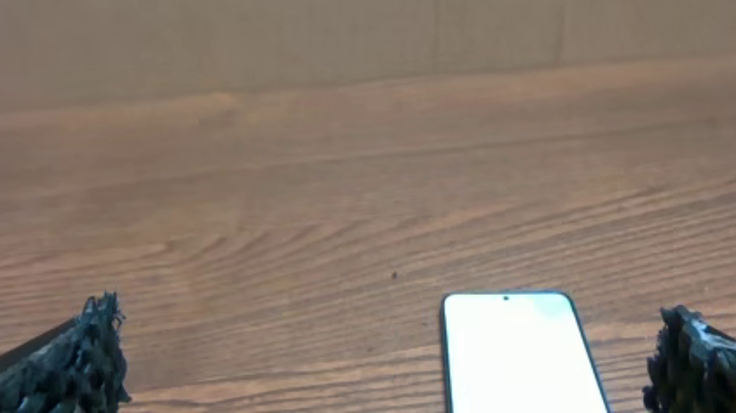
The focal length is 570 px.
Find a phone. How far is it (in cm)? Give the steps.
Position in the image: (527, 401)
Endpoints: (447, 376), (595, 372)
Span in pixels = sqrt((595 - 447)**2 + (376 - 372)**2) = 148 px
Actual span ~ 7.5 cm
Depth = focal length * actual span / span in pixels = 570 * 7.5 / 148 = 28.9 cm
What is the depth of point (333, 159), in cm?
48.5
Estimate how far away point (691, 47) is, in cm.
68.5
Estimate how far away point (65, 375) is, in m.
0.081
